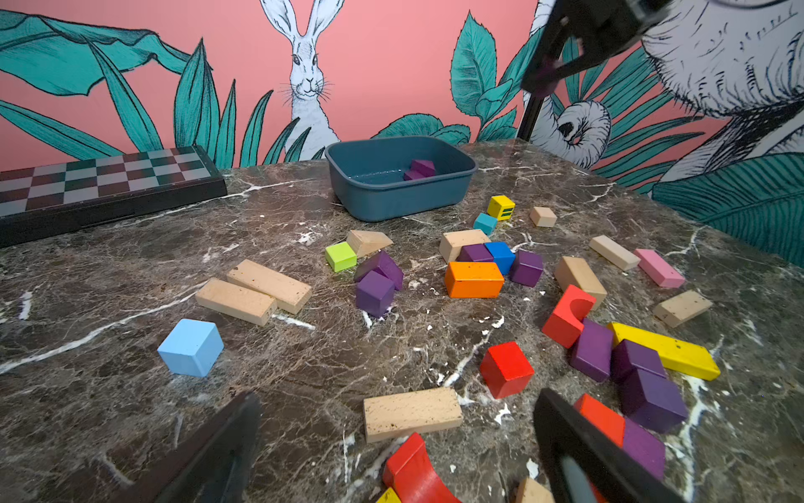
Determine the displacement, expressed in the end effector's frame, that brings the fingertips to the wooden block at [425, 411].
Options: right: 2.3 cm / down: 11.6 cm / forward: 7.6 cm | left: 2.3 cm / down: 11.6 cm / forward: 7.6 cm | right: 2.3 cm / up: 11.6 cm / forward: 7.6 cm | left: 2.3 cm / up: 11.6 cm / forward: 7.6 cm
right: 2.3 cm / down: 11.6 cm / forward: 7.6 cm
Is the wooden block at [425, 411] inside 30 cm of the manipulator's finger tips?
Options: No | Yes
Yes
